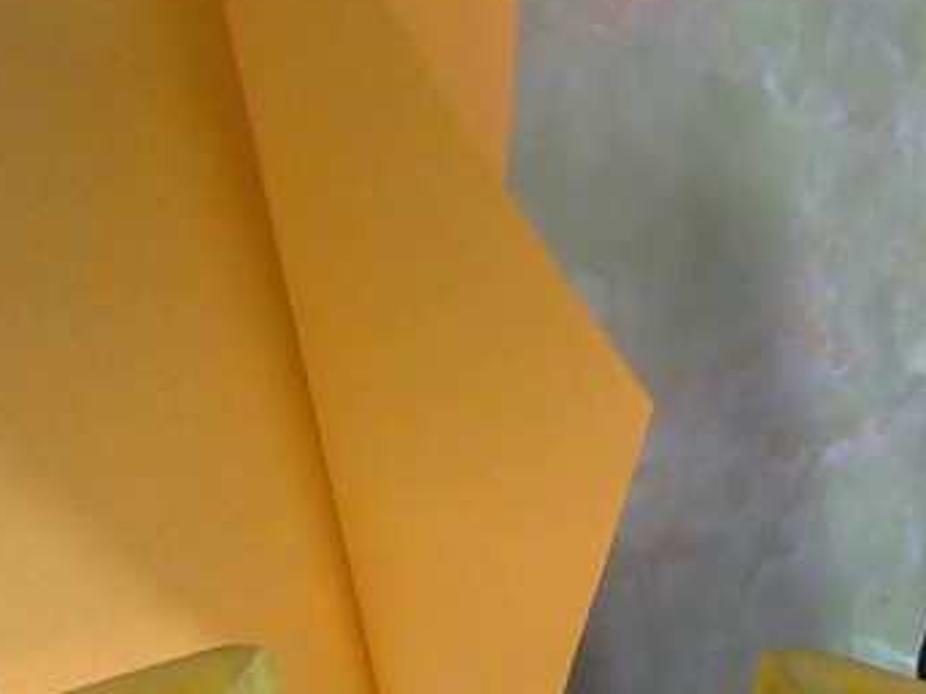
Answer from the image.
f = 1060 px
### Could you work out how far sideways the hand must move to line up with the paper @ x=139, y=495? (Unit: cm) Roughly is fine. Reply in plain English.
It comes to 5 cm to the left.

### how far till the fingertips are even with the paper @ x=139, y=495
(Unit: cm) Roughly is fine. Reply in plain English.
5 cm from the fingertips.

